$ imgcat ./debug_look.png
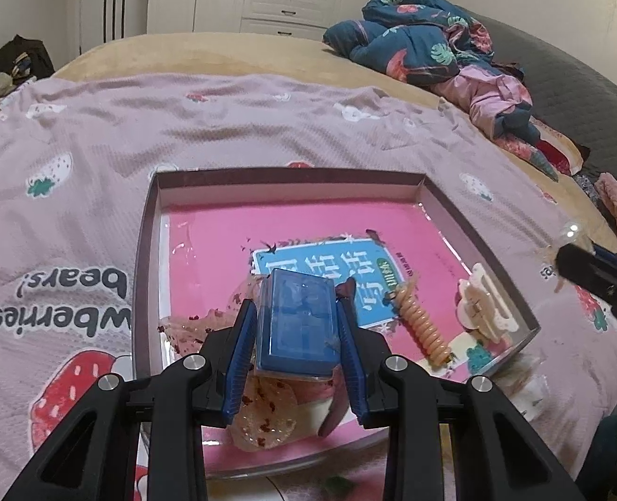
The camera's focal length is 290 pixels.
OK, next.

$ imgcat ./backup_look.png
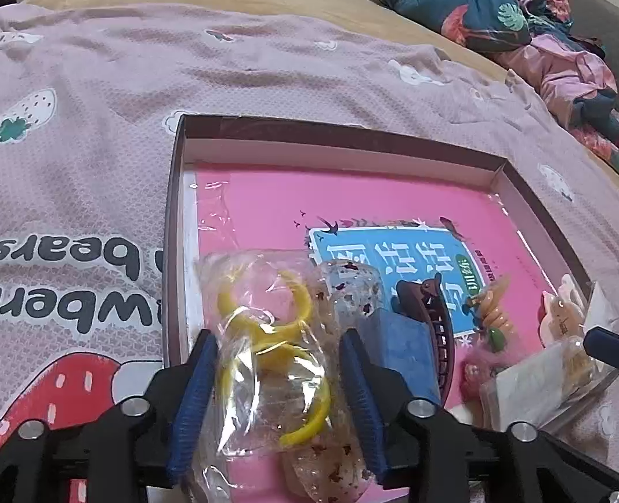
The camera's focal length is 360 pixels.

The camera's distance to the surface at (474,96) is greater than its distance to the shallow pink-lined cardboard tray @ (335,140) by 24.2 cm.
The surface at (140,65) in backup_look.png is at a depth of 29.0 cm.
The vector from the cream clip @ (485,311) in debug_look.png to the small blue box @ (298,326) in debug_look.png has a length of 19.1 cm.
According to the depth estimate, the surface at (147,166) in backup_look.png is 21.1 cm from the camera.
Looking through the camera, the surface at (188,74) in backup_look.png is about 29.0 cm away.
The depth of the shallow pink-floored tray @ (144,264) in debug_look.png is 16.8 cm.
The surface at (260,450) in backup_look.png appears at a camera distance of 10.7 cm.
